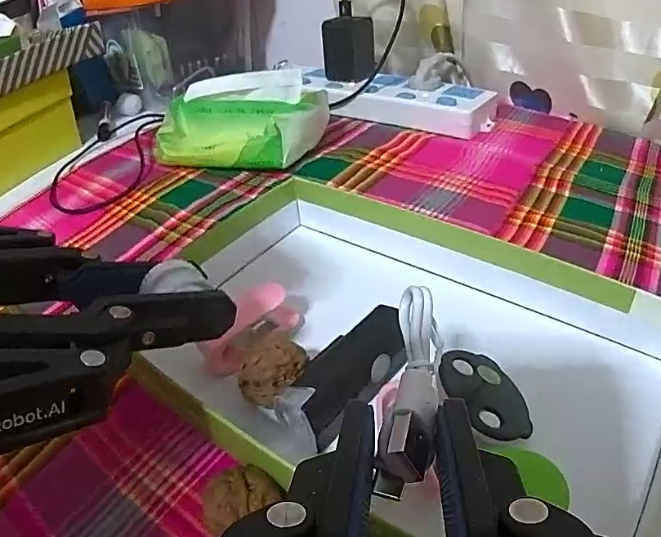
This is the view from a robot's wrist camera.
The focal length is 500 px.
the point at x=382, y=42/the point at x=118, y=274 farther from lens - the point at x=382, y=42
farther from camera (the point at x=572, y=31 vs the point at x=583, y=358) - the point at x=572, y=31
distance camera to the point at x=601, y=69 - 401 mm
